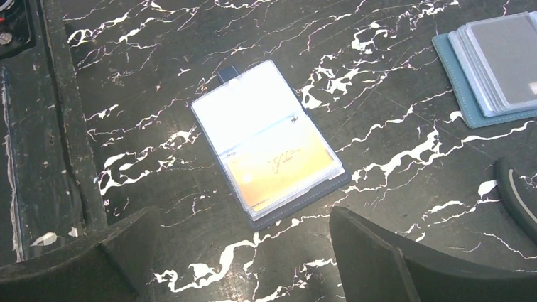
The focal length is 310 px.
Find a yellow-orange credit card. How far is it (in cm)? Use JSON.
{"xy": [288, 156], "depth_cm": 28.6}
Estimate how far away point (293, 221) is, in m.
0.280
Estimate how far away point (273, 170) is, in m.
0.284
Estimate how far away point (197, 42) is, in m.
0.366
